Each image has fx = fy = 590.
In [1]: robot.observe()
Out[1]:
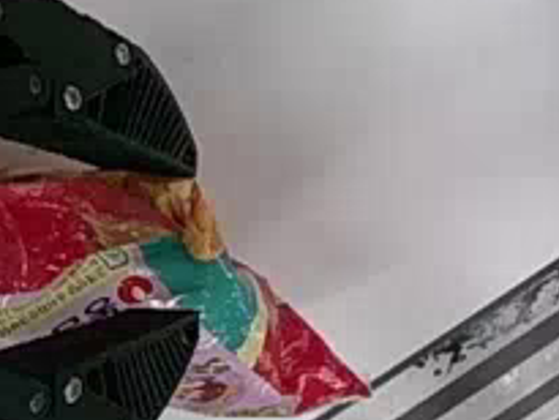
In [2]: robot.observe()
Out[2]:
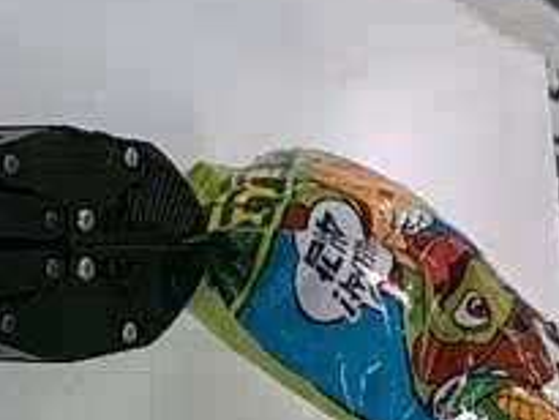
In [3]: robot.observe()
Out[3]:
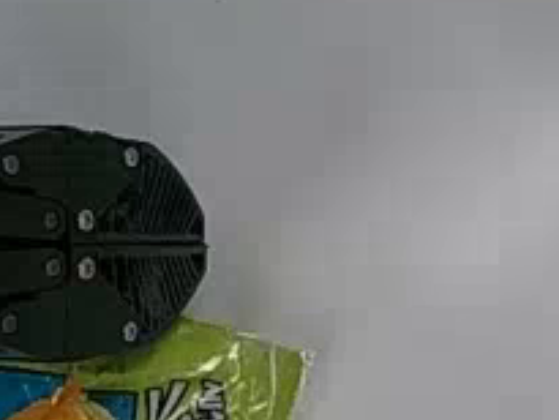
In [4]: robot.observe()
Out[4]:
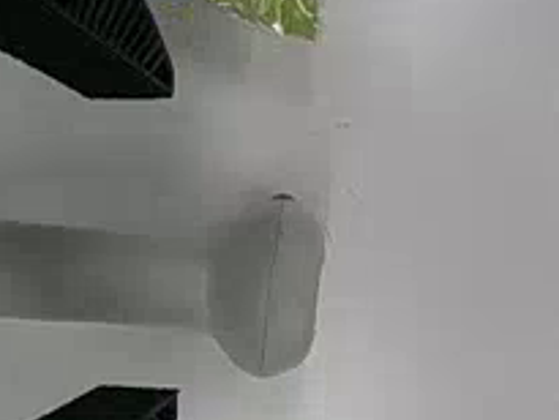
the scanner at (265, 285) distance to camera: 26.9 cm
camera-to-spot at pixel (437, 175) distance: 32.0 cm
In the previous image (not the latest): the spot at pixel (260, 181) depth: 23.2 cm
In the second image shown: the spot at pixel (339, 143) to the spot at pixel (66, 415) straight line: 23.7 cm
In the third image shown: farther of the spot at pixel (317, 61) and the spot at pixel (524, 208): The spot at pixel (524, 208)
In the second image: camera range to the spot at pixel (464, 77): 51.8 cm
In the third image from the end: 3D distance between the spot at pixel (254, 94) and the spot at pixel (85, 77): 10.1 cm
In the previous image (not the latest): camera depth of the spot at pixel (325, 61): 23.7 cm
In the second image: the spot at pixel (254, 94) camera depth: 39.5 cm
